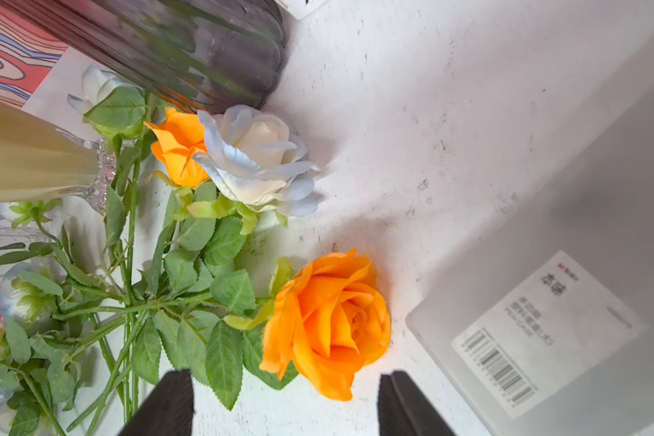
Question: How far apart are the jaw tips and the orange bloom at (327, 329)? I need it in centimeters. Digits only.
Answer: 7.2

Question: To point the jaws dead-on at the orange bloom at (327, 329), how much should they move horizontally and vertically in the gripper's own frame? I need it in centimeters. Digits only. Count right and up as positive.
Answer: (1.6, -3.9)

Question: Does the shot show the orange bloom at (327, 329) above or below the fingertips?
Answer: above

